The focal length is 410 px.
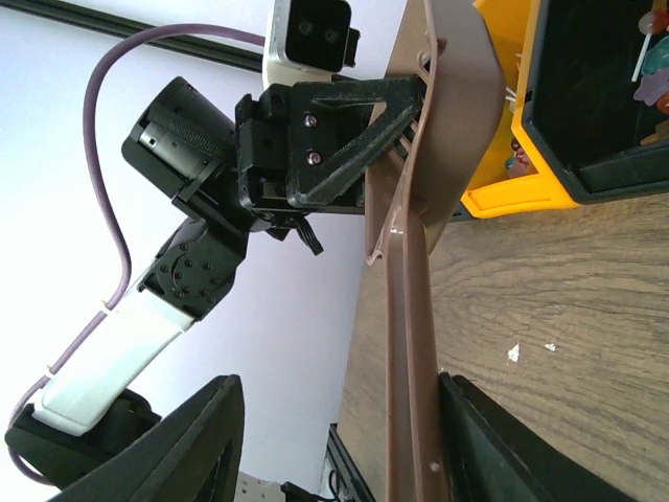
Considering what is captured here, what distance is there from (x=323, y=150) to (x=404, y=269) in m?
0.129

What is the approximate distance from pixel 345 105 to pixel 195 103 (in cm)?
12.4

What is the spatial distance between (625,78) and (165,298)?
0.367 meters

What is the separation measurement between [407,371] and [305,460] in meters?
0.876

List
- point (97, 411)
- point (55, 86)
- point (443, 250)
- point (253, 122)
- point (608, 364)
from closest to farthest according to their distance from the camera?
point (253, 122) → point (608, 364) → point (97, 411) → point (443, 250) → point (55, 86)

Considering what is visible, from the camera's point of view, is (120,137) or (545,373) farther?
(120,137)

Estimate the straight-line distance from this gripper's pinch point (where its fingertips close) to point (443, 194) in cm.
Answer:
6.8

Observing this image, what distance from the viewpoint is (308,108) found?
0.220 m

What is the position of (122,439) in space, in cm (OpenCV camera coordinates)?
(-21.2, 19.1, 40.8)

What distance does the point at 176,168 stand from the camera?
292mm

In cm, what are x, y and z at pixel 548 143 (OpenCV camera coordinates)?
(13.2, -6.6, 24.8)

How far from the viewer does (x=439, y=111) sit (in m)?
0.111

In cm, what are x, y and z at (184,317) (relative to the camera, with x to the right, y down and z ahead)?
(-12.5, 5.6, 34.2)

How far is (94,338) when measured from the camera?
0.355 metres

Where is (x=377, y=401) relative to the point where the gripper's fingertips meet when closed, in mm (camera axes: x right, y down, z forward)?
(68, 196, 530)

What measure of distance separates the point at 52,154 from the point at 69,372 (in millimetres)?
595

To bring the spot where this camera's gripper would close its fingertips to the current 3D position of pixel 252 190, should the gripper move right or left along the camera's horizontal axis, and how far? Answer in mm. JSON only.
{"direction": "left", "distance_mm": 46}

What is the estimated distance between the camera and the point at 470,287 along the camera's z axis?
0.425m

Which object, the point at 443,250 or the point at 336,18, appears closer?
the point at 336,18

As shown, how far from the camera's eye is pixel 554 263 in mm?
314

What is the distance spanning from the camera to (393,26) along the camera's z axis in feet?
2.276

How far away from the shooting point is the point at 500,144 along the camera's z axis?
1.216 feet

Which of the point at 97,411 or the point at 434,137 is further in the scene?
the point at 97,411

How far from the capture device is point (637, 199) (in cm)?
25.5

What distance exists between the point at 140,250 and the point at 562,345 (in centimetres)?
75.4

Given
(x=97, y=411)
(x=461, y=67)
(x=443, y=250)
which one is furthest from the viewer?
(x=443, y=250)

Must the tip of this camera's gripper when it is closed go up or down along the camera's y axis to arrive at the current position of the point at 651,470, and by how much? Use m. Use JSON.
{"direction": "down", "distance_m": 0.084}
